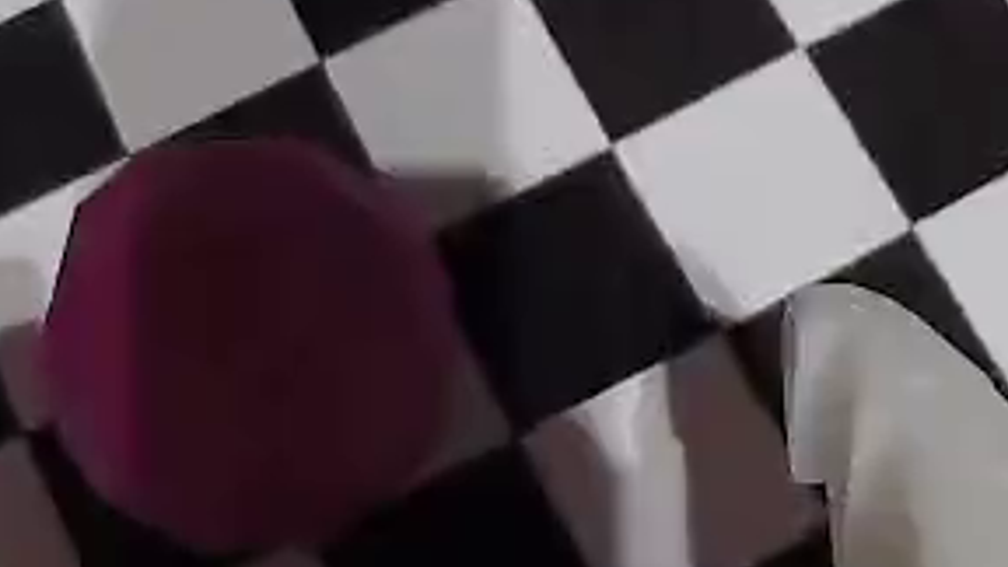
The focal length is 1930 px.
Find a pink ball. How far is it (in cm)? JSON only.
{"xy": [250, 330], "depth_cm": 14.1}
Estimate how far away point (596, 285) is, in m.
0.172
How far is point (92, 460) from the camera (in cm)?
14.4
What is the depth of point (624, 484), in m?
0.164
